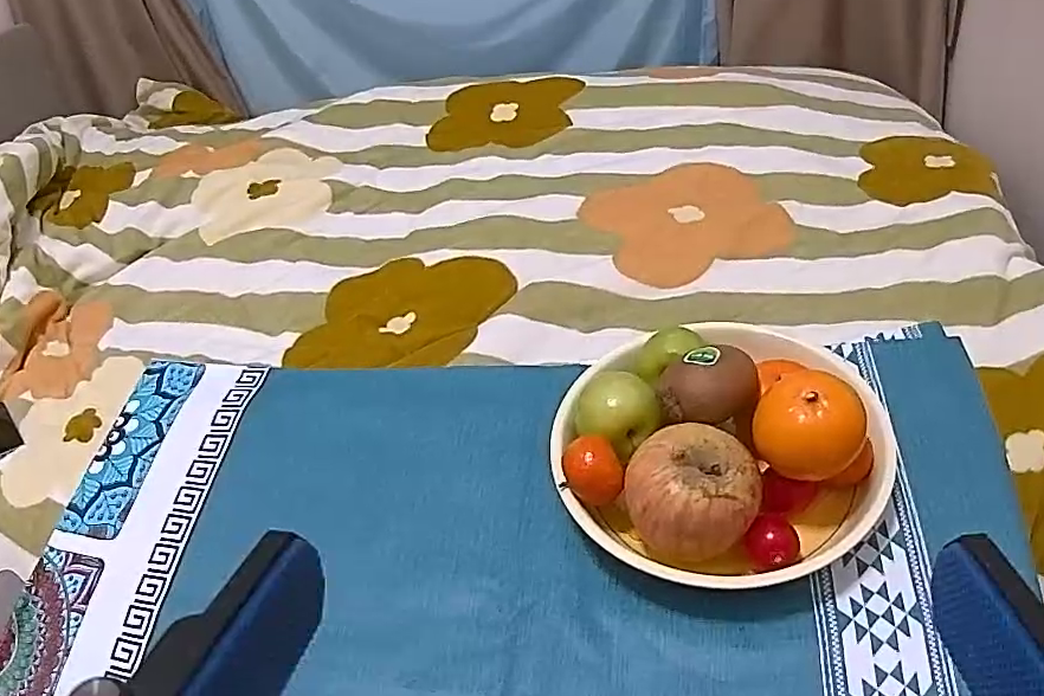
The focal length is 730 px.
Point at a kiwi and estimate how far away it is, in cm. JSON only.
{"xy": [710, 381], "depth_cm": 38.7}
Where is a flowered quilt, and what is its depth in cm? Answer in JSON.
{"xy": [501, 213], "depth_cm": 101.2}
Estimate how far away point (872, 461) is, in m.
0.403
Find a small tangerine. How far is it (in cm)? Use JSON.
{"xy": [593, 464], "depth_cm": 37.8}
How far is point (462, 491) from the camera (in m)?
0.435
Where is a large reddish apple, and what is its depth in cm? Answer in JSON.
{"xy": [695, 489], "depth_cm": 34.5}
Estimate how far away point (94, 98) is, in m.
1.451
